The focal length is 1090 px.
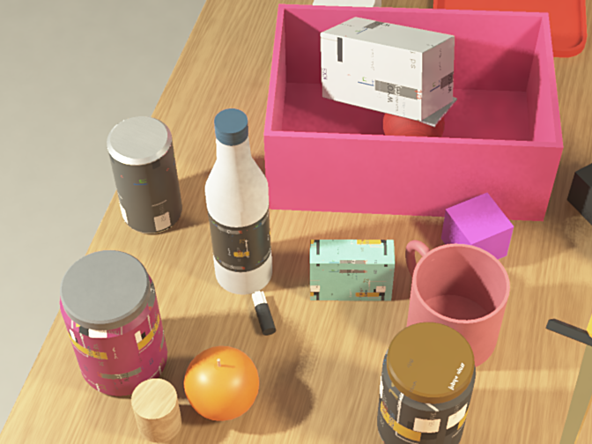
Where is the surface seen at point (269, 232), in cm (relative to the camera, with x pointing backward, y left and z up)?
(-108.1, 2.7, -1.0)

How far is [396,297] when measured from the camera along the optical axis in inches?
44.24

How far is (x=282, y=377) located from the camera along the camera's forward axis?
3.502ft

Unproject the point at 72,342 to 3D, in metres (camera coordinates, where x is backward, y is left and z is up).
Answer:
(-1.005, 0.207, -0.111)

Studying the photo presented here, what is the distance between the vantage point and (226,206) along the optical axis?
101.7 cm

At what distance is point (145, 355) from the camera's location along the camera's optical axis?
39.98 inches

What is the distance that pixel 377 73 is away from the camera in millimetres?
1149

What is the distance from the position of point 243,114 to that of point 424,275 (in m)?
0.249

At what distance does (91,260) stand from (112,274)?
2.6cm

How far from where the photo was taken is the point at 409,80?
1127 millimetres

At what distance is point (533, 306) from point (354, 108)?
327 millimetres

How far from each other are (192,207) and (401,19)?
31.5 centimetres

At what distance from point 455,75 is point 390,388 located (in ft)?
1.581

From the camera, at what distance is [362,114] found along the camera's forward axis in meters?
1.279

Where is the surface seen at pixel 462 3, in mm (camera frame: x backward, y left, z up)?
(-1396, -214, 280)

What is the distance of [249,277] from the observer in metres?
1.105

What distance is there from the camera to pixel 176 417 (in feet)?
3.321

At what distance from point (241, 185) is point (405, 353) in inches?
8.55
